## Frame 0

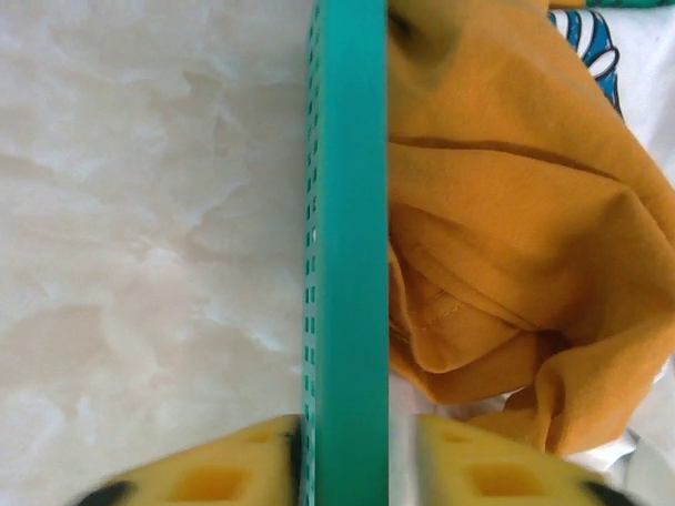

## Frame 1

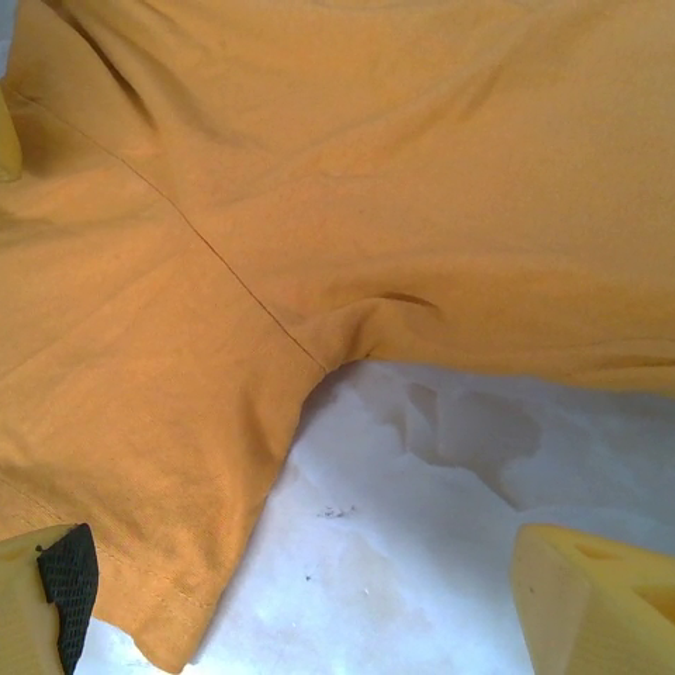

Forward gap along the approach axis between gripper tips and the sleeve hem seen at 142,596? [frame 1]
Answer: roughly 5.5 cm
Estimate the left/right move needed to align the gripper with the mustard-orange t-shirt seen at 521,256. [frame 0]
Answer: right 6.3 cm
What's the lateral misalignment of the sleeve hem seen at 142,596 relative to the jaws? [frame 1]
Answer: left 5.1 cm
